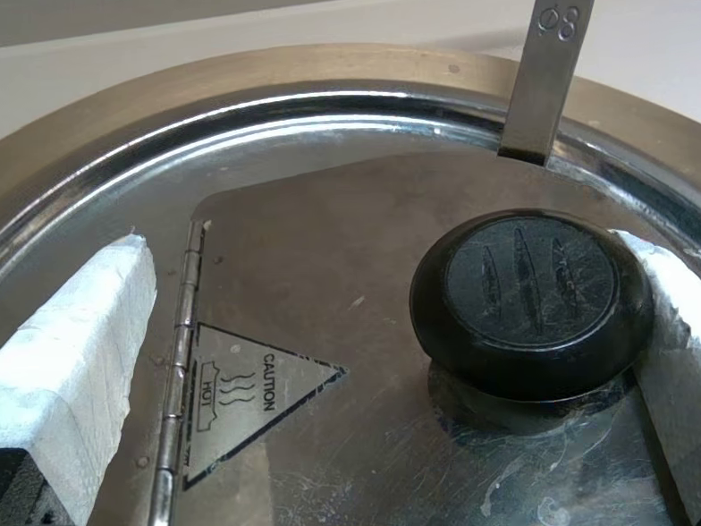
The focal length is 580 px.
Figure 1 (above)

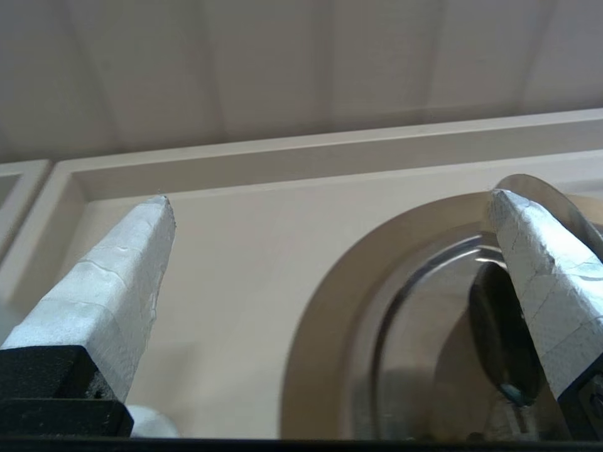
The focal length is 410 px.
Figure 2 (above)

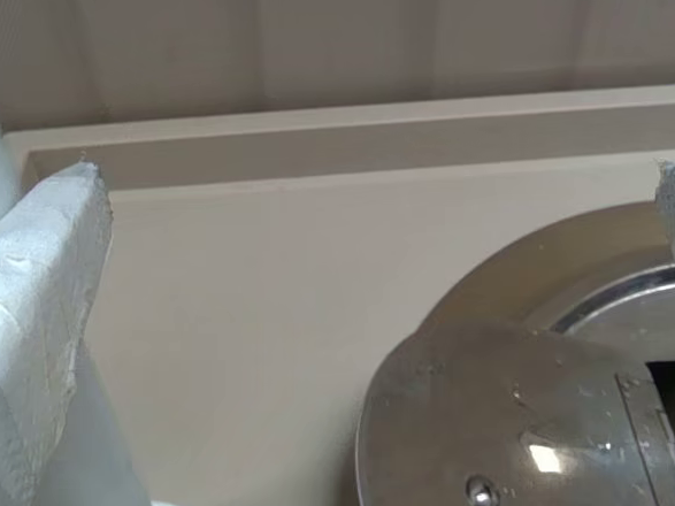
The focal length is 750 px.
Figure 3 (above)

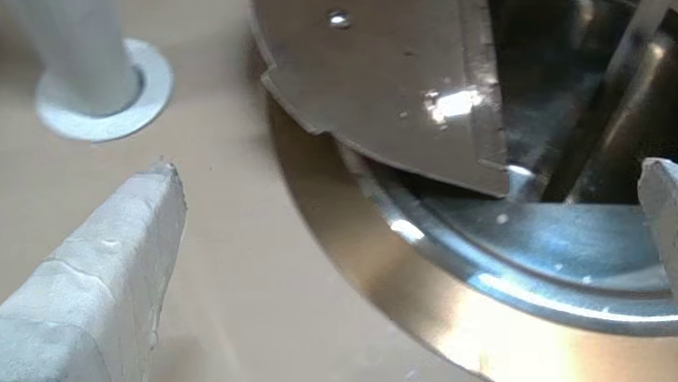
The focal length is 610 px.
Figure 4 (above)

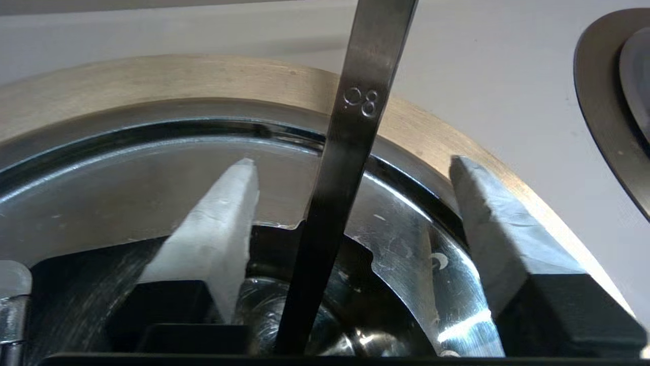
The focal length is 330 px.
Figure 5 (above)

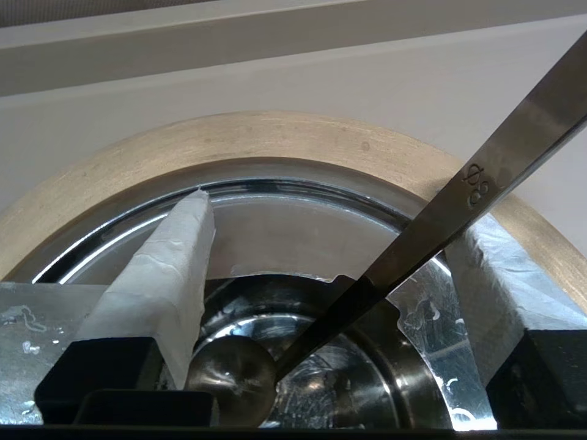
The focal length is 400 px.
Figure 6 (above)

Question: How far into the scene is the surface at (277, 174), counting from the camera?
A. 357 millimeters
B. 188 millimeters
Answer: B

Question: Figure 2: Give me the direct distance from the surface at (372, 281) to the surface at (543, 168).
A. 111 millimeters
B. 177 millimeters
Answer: B

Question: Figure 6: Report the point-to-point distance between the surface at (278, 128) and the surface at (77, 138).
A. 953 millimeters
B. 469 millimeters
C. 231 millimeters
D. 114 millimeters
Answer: D

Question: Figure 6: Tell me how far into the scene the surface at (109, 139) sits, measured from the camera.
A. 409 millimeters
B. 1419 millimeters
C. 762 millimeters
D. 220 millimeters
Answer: D

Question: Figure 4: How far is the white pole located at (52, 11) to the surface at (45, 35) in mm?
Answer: 12 millimeters.

